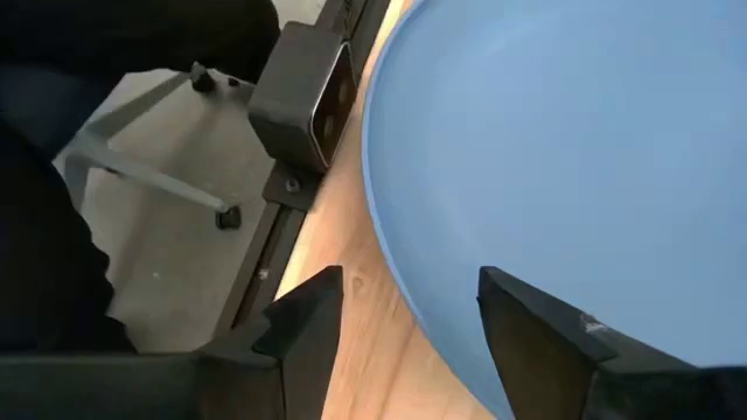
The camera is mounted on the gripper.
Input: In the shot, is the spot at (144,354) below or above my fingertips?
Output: The spot at (144,354) appears below the fingertips in the shot.
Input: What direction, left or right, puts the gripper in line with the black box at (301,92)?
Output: Should be left.
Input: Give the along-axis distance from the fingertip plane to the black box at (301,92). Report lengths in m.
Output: I'd say 0.053 m.
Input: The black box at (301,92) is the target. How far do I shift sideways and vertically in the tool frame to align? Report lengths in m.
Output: Go 0.039 m left and 0.047 m up.
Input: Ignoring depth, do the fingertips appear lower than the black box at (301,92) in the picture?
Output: Yes.
